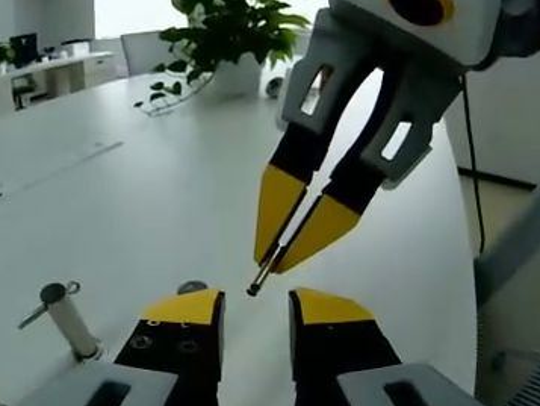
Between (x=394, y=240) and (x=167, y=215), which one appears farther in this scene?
(x=167, y=215)

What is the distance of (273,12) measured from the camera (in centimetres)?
72.4

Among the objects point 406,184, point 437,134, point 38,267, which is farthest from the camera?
point 437,134

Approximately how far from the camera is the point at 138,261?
0.938 ft

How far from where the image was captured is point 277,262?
0.506 feet

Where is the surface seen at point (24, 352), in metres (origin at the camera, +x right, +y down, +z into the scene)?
(-0.183, 0.126, 0.174)

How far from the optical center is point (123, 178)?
16.87 inches

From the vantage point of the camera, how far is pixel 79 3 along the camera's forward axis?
3322mm

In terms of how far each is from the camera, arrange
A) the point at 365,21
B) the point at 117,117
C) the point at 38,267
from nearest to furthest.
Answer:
the point at 365,21, the point at 38,267, the point at 117,117

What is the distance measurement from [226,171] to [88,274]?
0.829ft

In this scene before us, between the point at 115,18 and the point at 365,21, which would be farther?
the point at 115,18

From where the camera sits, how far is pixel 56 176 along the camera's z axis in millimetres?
421

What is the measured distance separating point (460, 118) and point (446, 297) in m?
2.23

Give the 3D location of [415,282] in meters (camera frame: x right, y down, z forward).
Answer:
(0.133, 0.077, 0.269)

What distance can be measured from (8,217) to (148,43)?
1.49 meters

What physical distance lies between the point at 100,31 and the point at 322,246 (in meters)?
4.55

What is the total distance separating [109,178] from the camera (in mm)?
427

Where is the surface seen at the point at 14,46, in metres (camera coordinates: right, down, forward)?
(-2.634, -1.493, 2.203)

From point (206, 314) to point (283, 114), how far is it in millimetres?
96

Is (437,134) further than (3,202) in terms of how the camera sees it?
Yes

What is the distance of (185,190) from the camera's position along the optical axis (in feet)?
1.34

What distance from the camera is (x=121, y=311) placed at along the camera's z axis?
0.23 metres

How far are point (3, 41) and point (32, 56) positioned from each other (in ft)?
1.40
